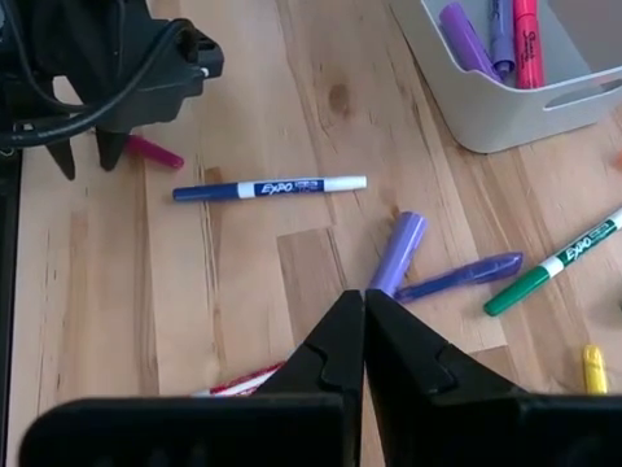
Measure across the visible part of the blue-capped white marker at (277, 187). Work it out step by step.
Physical span ~ 13.7 cm
Opposite edges: (174, 196), (365, 180)
Span in pixels = sqrt((365 - 174)**2 + (196 - 180)**2) = 192 px
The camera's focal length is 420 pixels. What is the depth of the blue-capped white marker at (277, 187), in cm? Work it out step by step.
Distance = focal length * physical span / span in pixels = 420 * 13.7 / 192 = 30.0 cm
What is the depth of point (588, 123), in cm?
31.0
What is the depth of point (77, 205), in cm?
31.0
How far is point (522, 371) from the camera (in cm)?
26.0
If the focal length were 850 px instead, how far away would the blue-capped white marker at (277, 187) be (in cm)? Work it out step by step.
Distance = focal length * physical span / span in pixels = 850 * 13.7 / 192 = 60.7 cm
